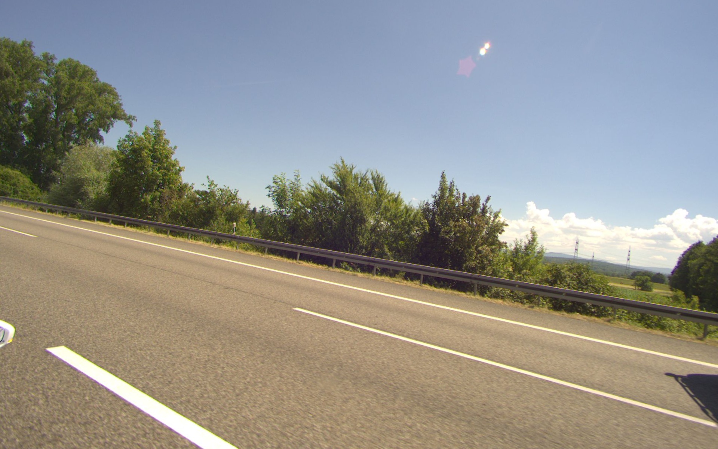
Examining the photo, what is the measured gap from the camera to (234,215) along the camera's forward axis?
25.1 m

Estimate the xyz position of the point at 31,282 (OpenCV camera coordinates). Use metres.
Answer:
(-5.70, 0.81, 6.41)

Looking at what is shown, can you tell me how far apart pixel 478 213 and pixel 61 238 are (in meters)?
16.3

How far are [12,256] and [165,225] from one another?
1833 centimetres

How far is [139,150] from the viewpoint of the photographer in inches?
1100

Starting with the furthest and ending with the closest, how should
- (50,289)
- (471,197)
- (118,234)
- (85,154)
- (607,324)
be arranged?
(85,154)
(118,234)
(471,197)
(607,324)
(50,289)

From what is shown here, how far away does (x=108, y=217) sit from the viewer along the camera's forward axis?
2475 cm

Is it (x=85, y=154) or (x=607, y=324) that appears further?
(x=85, y=154)

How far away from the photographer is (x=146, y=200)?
27.3 meters

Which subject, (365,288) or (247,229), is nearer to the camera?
(365,288)

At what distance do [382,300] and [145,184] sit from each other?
2537cm

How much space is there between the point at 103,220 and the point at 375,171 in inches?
923

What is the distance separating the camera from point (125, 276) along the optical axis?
814 centimetres

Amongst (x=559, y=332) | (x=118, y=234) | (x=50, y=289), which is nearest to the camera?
(x=50, y=289)

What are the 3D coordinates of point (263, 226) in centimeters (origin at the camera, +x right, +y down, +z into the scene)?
(-528, -43, 2007)

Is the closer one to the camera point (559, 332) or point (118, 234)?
point (559, 332)

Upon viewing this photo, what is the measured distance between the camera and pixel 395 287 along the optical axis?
12298 millimetres

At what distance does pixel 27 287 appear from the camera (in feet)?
19.8

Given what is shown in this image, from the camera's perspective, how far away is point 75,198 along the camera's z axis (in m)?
32.6

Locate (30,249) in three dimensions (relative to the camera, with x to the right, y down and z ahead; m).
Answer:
(-9.16, 0.39, 10.22)

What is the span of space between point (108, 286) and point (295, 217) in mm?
14294

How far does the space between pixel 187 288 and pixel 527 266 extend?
45.3ft

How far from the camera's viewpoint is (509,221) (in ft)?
55.0
